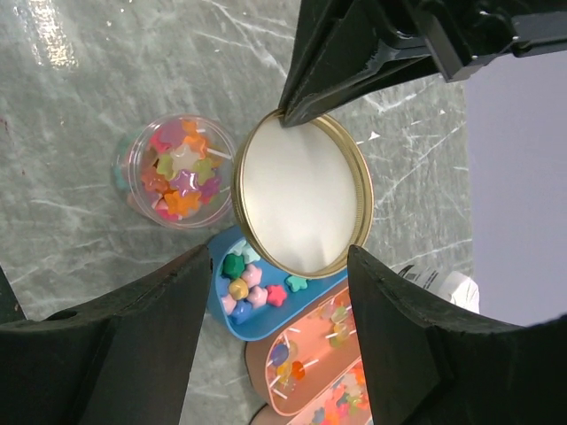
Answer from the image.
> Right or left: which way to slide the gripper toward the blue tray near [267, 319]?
left
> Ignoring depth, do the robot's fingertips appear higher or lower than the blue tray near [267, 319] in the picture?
higher
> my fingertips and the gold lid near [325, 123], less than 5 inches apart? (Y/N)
Y
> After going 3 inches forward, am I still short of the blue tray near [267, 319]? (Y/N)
N
